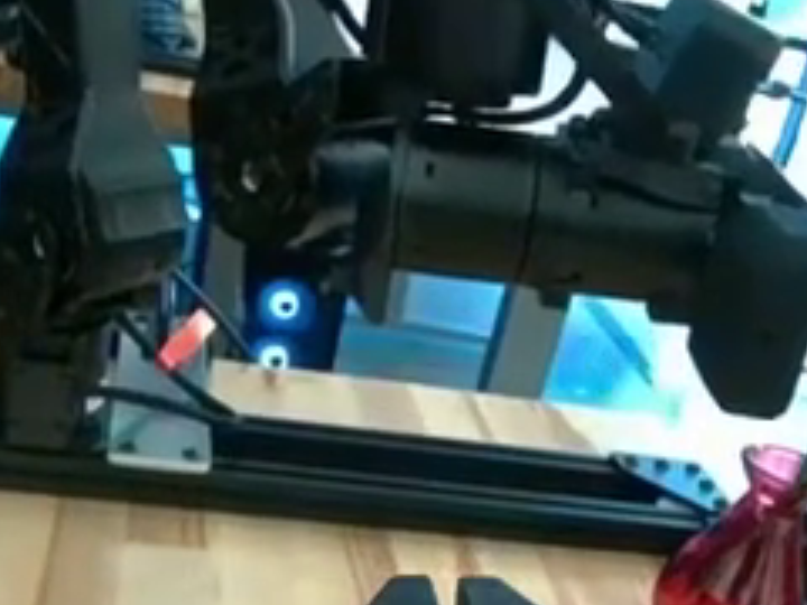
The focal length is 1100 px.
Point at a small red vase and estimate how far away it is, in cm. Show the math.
Location: (731, 586)
Edges: (704, 528), (806, 599)
Size in the image = sqrt((806 - 704)**2 + (599 - 528)**2) = 124 px
Actual size ~ 5.7 cm
Distance = focal length * actual size / size in the image = 1100 * 5.7 / 124 = 50.6 cm
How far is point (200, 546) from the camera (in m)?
0.515
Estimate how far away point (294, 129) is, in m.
0.393
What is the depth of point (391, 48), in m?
0.379
